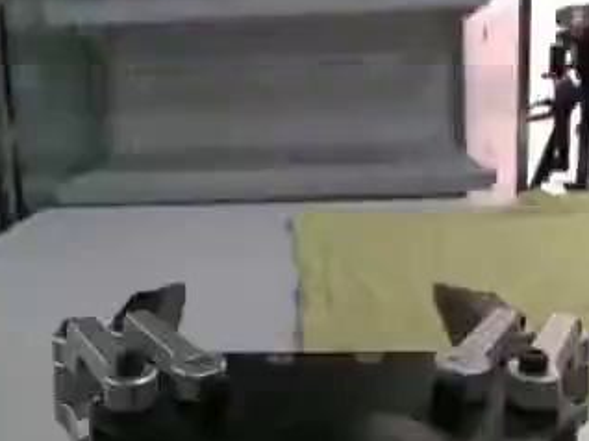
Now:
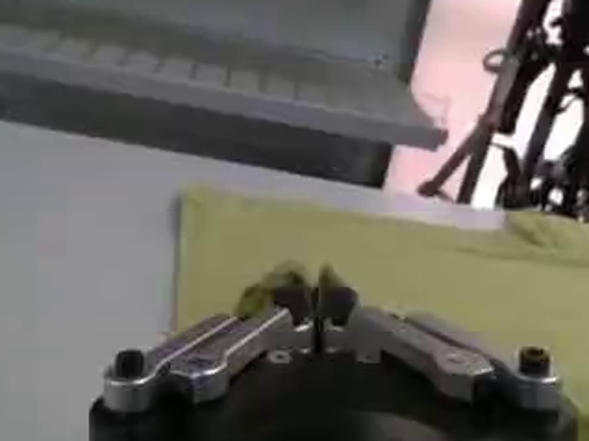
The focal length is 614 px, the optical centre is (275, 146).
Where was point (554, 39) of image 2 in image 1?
[575, 81]
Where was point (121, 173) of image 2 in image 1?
[252, 218]
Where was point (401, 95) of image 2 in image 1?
[459, 157]
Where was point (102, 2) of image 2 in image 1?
[207, 142]
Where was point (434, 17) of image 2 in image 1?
[469, 89]
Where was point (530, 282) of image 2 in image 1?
[530, 225]
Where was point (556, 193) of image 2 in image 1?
out of view
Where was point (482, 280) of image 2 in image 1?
[495, 229]
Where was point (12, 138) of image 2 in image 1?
[182, 214]
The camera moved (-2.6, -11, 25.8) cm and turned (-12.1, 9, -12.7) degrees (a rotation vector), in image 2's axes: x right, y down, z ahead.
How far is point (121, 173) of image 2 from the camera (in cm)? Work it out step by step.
In image 1: (252, 218)
Lens distortion: small
Corrected for the turn = (252, 218) rotated by (12.1, -9, 12.7) degrees = (153, 71)
Disparity in y = 71 - 173 = -102 px
Pixels from centre = 71 - 146 = -75 px
Depth = (focal length · move down - pixels from centre · move ahead) / disparity = (614 · (-11) - (-75) · 25.8) / (-102) = (-6754 - (-1935)) / (-102) = -4819 / (-102) = 47.2 cm
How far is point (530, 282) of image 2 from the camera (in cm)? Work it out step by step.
In image 1: (530, 225)
Lens distortion: small
Corrected for the turn = (530, 225) rotated by (12.1, -9, 12.7) degrees = (413, 136)
Disparity in y = 136 - 282 = -146 px
Pixels from centre = 136 - 146 = -10 px
Depth = (focal length · move down - pixels from centre · move ahead) / disparity = (614 · (-11) - (-10) · 25.8) / (-146) = (-6754 - (-258)) / (-146) = -6496 / (-146) = 44.5 cm
